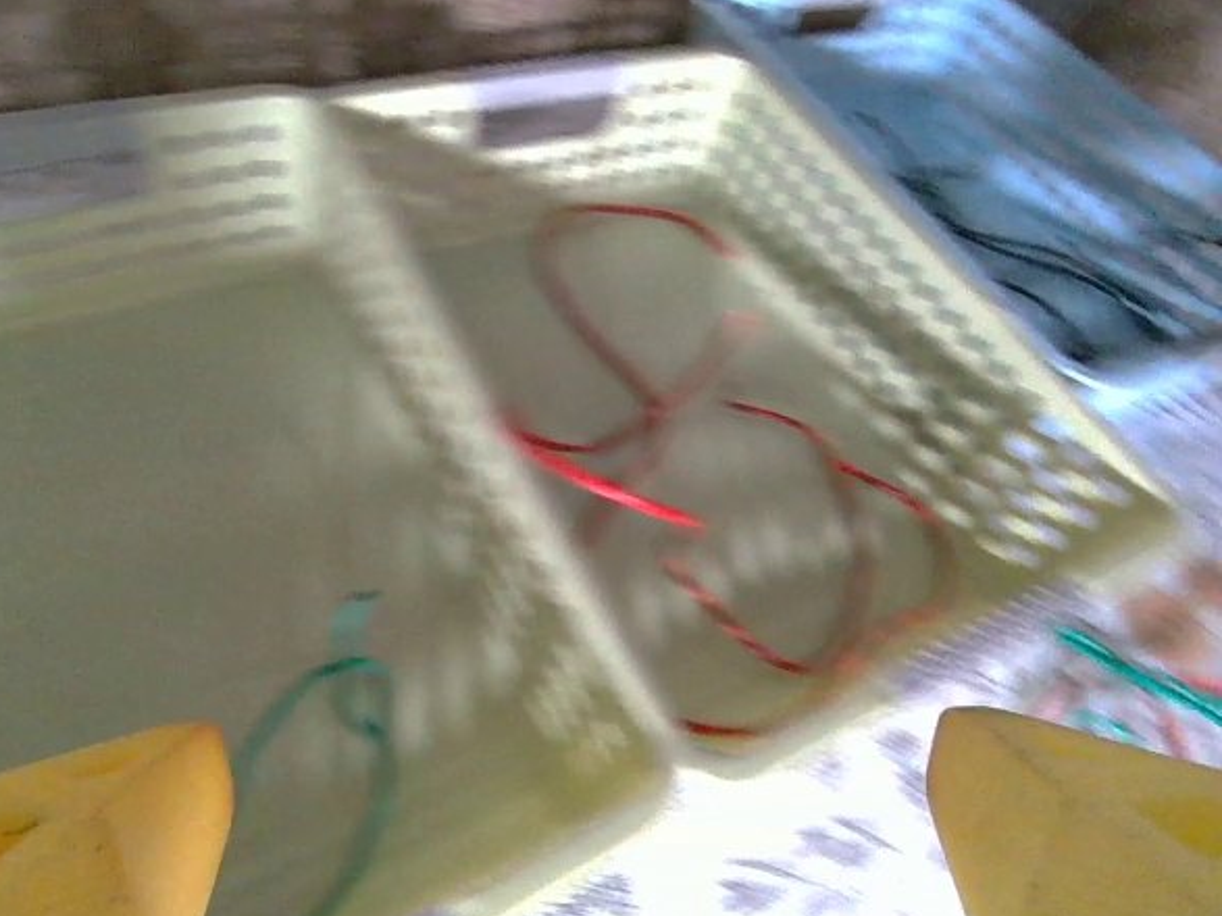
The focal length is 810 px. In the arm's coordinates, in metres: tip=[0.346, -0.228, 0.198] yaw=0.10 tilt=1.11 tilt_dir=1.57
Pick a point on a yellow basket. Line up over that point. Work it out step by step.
Yellow basket: at (188, 417)
Going straight down, the gripper lands at: (493, 897)
Offset right in the image ≈ -0.118 m
Offset up in the image ≈ 0.175 m
Image right, in the arm's axes = (cos(yaw), sin(yaw)) = (cos(0.10), sin(0.10)) = (0.995, 0.100)
Image up, in the arm's axes = (-sin(yaw), cos(yaw)) = (-0.100, 0.995)
Move = offset right × image right + offset up × image up = -0.118 × (0.995, 0.100) + 0.175 × (-0.100, 0.995) = (-0.135, 0.162) m
Goal = tip + move = (0.346, -0.228) + (-0.135, 0.162) = (0.211, -0.066) m
Distance to move = √((-0.135)² + 0.162²) = 0.211 m
Already lined up (within 0.02 m)? 0.211 ≥ 0.02, so no
